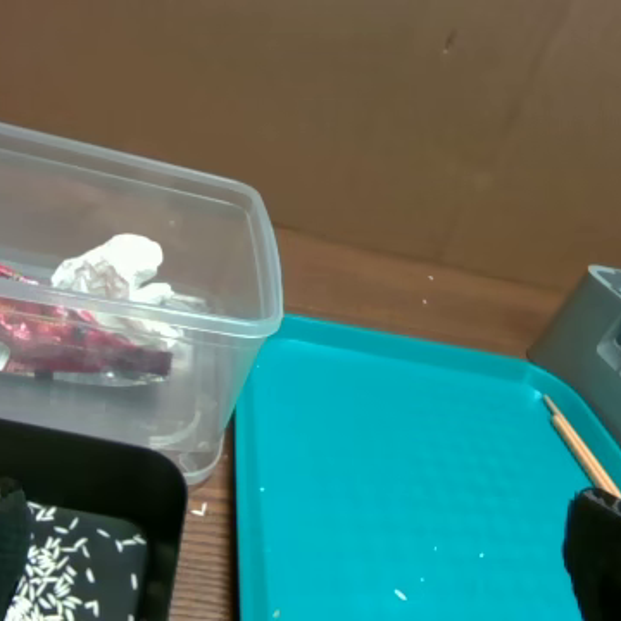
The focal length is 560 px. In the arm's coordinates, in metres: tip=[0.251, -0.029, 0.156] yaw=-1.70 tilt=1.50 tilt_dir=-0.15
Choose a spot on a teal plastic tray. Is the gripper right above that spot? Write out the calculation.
Teal plastic tray: at (411, 476)
Spot straight below the gripper: below the picture
Error right in the picture ≈ 0.127 m
Error up in the picture ≈ 0.188 m
Picture right, in the arm's axes = (cos(yaw), sin(yaw)) = (cos(-1.70), sin(-1.70)) = (-0.129, -0.992)
Picture up, in the arm's axes = (-sin(yaw), cos(yaw)) = (0.992, -0.129)
Move = error right × picture right + error up × picture up = 0.127 × (-0.129, -0.992) + 0.188 × (0.992, -0.129) = (0.170, -0.150) m
New position = tip + move = (0.251, -0.029) + (0.170, -0.150) = (0.421, -0.179) m
Length of the move = √(0.170² + (-0.150)²) = 0.227 m
Lined up (within 0.02 m)? 0.227 ≥ 0.02, so no
